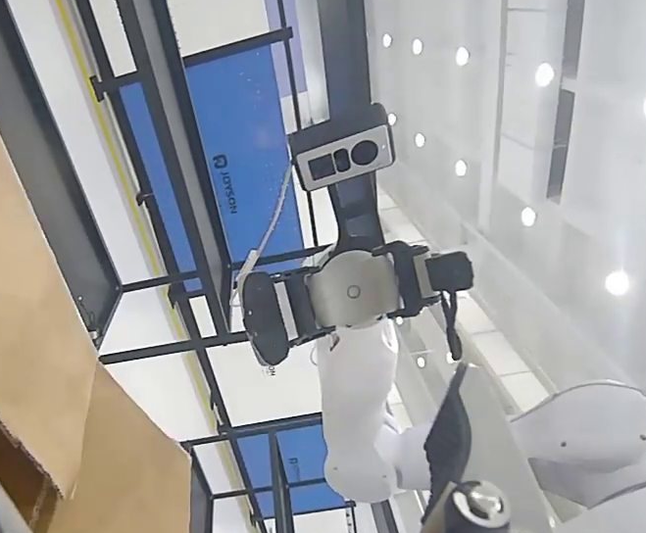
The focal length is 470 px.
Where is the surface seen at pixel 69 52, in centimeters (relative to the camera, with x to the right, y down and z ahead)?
(-140.3, -121.4, 258.0)

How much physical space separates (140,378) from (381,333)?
2.307 m

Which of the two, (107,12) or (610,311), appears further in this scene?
(610,311)

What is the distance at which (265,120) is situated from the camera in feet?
9.633

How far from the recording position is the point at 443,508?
0.080m

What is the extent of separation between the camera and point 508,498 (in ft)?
0.285

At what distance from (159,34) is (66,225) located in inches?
18.74

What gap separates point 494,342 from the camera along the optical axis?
608.4cm

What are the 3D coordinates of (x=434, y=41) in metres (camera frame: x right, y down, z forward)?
(1.262, -2.593, 6.229)

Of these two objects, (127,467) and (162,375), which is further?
(162,375)

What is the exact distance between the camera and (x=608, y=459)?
1.618 feet

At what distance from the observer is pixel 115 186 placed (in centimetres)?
285.4

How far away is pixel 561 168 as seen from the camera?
18.501ft

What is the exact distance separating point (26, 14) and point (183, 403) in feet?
7.831

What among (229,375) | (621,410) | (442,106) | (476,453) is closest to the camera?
(476,453)

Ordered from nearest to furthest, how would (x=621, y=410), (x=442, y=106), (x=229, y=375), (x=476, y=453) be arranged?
(x=476, y=453), (x=621, y=410), (x=229, y=375), (x=442, y=106)

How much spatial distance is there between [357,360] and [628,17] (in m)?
5.458

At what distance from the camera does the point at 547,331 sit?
5.799 metres

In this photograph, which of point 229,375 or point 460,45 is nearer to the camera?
point 229,375

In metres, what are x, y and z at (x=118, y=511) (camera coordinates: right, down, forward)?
(-0.109, 0.132, 0.223)

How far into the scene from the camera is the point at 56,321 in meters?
0.225

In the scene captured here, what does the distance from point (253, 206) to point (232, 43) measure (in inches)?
37.03

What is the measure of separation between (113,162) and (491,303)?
4886 millimetres
